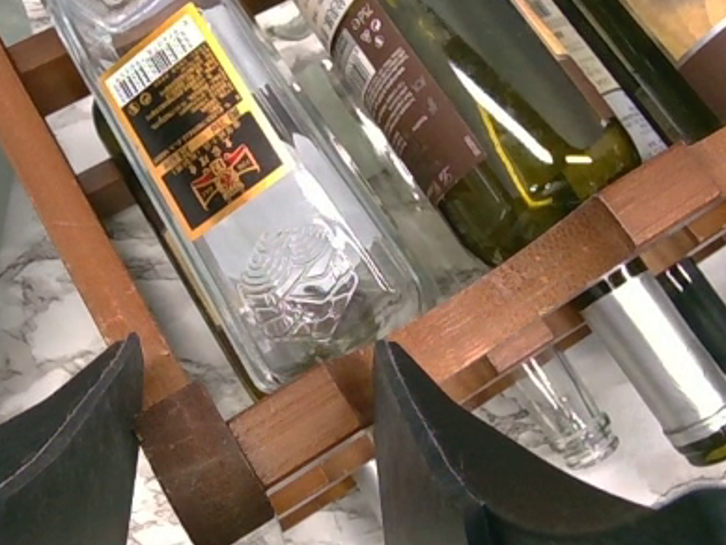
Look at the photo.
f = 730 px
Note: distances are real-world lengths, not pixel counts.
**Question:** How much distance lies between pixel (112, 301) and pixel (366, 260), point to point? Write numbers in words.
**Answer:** ten centimetres

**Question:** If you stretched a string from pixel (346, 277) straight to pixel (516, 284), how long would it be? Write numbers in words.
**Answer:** eight centimetres

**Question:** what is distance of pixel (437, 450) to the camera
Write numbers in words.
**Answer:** nine centimetres

